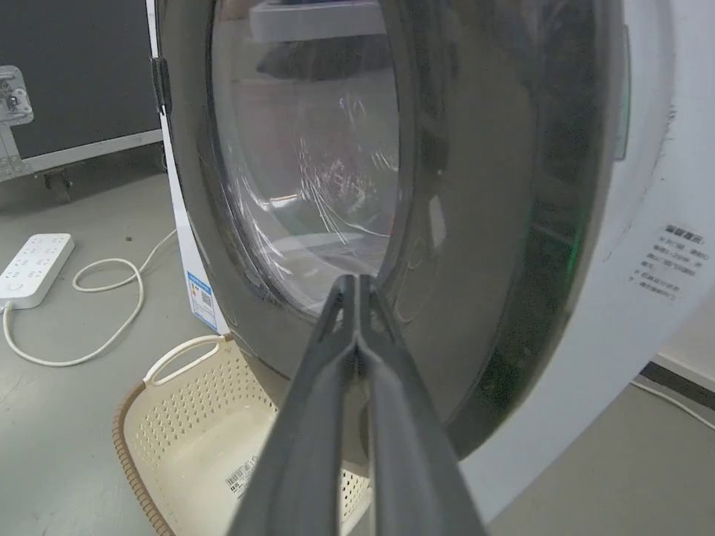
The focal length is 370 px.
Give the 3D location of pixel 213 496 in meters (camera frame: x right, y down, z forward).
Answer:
(-0.199, 0.317, 0.495)

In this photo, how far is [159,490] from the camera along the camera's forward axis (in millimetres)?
446

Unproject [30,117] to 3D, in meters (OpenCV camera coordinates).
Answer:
(-0.789, -0.363, 0.831)

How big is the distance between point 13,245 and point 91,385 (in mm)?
554

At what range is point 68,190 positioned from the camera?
40.64 inches

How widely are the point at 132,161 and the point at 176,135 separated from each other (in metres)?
1.114

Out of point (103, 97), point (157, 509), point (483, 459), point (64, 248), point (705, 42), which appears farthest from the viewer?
point (103, 97)

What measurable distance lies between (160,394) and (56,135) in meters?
0.836

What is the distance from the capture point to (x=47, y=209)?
1012 millimetres

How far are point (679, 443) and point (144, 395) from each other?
0.926 meters

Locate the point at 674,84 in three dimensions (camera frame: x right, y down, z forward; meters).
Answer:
(0.177, -0.103, 0.198)

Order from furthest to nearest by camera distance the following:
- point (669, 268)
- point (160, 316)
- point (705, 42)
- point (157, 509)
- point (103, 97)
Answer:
point (103, 97) > point (160, 316) > point (157, 509) > point (669, 268) > point (705, 42)

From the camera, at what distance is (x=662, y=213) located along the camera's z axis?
224mm

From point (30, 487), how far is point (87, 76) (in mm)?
936

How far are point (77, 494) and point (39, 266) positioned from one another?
0.549 metres

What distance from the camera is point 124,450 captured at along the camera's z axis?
15.28 inches

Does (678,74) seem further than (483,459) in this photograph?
No

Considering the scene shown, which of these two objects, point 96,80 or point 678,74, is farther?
point 96,80

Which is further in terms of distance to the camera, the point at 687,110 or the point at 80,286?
the point at 80,286

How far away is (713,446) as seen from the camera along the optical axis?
68.0cm

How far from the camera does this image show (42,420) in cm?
54.4

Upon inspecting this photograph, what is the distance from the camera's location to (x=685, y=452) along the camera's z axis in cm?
66.2

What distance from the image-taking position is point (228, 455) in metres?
0.543
